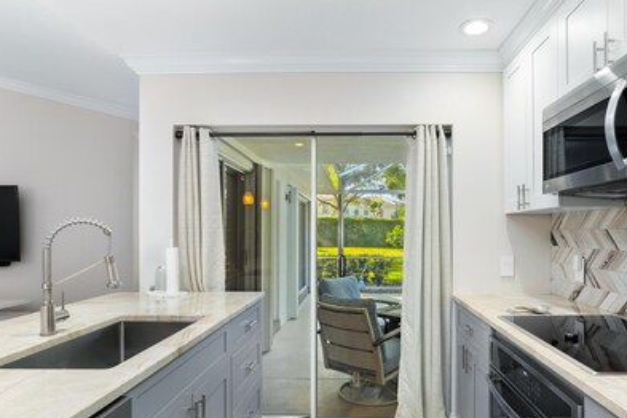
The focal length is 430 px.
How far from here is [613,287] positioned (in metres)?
1.97

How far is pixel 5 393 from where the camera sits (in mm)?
1115

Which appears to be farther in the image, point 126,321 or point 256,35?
point 256,35

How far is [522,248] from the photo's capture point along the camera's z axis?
274 cm

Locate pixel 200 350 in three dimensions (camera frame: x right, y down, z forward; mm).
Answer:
(-455, 587, 1807)

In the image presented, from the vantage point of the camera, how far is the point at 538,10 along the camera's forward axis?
7.06 feet

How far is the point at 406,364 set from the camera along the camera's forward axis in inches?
109

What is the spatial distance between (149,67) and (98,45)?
37 cm

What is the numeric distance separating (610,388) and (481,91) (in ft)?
7.33

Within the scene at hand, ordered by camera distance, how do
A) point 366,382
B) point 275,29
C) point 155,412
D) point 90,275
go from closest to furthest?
point 155,412 → point 275,29 → point 366,382 → point 90,275

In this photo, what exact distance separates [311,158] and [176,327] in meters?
1.46

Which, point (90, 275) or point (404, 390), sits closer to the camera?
point (404, 390)

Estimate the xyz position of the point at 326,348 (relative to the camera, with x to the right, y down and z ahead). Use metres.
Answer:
(0.11, 1.01, 3.05)

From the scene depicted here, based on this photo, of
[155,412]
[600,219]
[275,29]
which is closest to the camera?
[155,412]

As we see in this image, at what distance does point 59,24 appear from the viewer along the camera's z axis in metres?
2.96

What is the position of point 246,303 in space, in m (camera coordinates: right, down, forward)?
(-0.37, 0.55, 2.49)

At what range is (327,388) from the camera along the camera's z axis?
10.5 ft

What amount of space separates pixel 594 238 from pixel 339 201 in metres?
1.63

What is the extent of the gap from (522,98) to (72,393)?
251 cm

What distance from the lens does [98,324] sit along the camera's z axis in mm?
1976

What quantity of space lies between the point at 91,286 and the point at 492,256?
363 centimetres

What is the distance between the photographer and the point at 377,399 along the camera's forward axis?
3.04 meters

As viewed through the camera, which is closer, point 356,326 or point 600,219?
point 600,219
